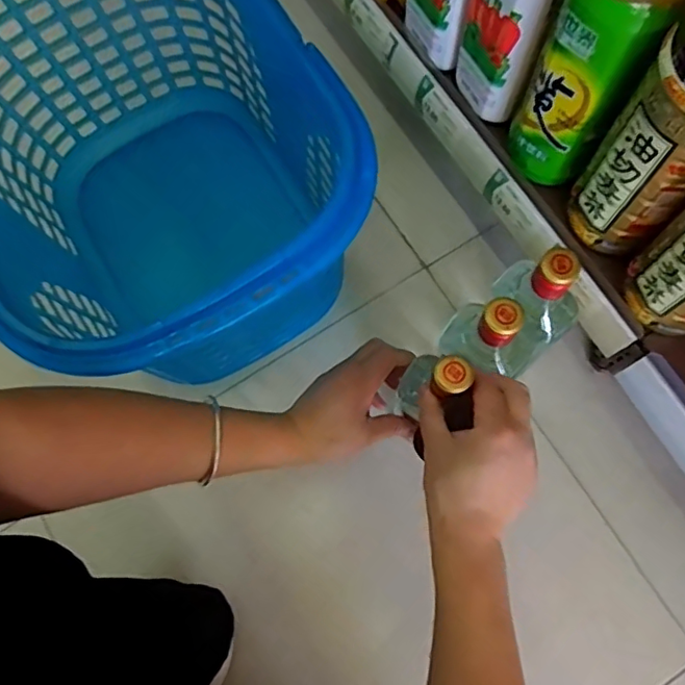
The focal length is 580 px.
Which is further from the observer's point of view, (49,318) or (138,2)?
(138,2)

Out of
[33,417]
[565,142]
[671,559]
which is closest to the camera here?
[33,417]

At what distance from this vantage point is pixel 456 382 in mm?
411

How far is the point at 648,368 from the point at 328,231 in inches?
11.79

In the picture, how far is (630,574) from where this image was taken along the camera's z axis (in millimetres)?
583

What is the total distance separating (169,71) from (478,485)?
61.2cm

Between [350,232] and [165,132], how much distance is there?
1.412 ft

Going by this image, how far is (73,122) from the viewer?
713 mm

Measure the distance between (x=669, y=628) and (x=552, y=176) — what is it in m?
0.471

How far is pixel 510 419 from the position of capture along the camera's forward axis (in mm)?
396

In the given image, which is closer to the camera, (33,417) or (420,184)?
(33,417)

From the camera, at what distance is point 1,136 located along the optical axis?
65.1cm

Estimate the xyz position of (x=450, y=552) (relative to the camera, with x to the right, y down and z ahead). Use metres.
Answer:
(0.071, 0.138, 0.367)

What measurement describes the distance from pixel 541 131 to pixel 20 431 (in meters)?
0.438

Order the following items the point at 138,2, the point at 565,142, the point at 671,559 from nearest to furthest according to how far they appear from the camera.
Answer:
1. the point at 565,142
2. the point at 671,559
3. the point at 138,2

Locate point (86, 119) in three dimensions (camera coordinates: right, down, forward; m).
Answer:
(-0.294, -0.256, 0.723)

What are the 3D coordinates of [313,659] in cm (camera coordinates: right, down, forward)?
(-3.1, 35.0, 61.8)

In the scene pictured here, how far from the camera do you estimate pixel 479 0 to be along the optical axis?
47.5cm

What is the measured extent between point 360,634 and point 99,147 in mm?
653

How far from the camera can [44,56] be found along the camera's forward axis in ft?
2.107

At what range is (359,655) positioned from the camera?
24.11 inches

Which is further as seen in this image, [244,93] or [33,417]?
[244,93]

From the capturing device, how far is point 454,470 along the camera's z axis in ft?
1.246
